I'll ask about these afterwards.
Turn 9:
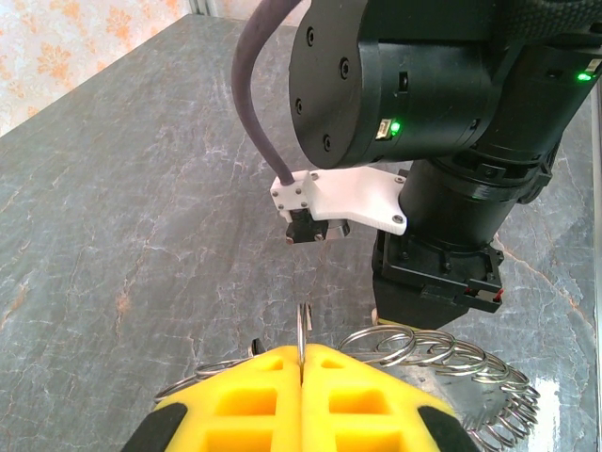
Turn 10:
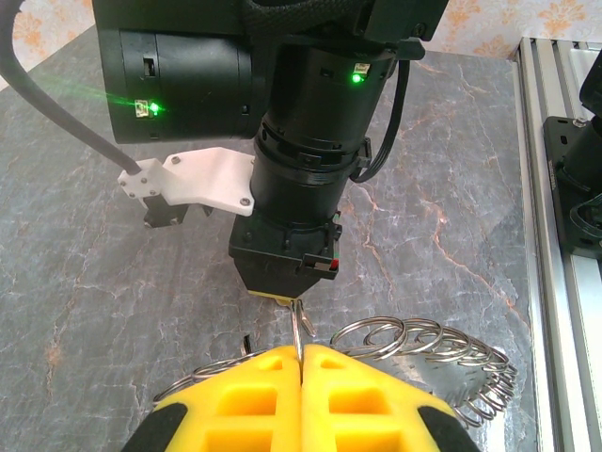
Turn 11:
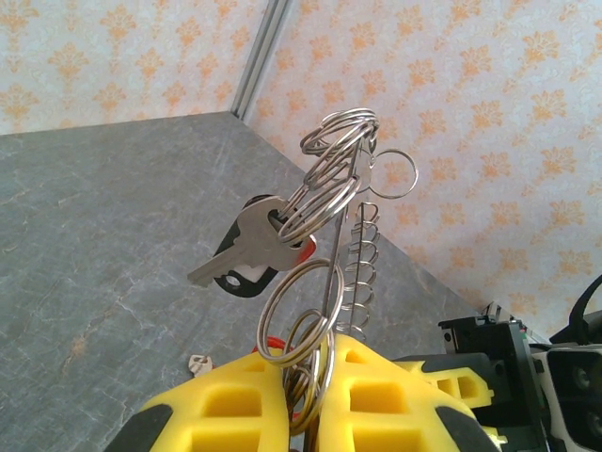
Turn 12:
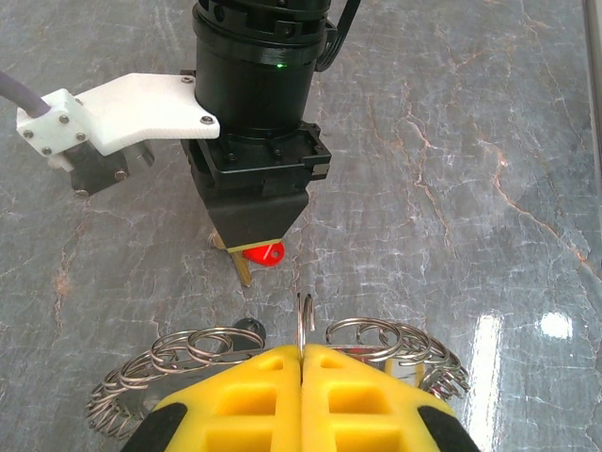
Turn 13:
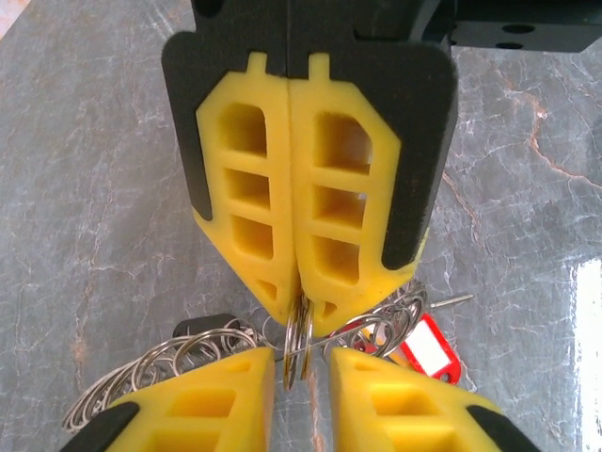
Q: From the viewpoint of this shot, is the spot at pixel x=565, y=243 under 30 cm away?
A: Yep.
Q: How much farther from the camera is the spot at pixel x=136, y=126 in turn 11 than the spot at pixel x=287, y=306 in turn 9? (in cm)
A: 36.5 cm.
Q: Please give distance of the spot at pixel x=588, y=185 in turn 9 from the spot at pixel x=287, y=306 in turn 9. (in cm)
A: 32.7 cm.
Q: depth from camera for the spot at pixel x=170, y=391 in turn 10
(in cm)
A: 27.1 cm.
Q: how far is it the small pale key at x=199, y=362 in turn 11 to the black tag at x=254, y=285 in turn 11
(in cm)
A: 30.2 cm.
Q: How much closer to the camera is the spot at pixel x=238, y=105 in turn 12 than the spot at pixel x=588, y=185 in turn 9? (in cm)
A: 20.8 cm.
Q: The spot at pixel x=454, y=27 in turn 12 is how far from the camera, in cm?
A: 43.1 cm.
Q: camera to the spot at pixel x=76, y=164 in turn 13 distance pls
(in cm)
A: 34.6 cm.
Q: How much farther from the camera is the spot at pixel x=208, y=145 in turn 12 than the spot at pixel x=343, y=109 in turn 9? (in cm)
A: 4.4 cm.
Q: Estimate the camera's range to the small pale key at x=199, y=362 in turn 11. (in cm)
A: 39.5 cm.
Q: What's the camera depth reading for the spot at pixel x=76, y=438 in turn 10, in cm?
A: 25.6 cm.
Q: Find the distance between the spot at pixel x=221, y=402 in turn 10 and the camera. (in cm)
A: 6.9 cm.
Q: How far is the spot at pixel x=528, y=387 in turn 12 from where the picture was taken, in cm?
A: 22.2 cm.
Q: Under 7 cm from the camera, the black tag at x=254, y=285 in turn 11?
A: Nope.
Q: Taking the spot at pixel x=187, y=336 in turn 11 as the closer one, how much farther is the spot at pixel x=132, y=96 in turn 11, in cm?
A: 25.5 cm.
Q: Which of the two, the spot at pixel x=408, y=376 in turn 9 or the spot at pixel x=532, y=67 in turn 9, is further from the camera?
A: The spot at pixel x=408, y=376 in turn 9.
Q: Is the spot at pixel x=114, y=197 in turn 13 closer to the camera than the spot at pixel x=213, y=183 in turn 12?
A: Nope.
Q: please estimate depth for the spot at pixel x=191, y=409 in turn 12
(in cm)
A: 6.3 cm.
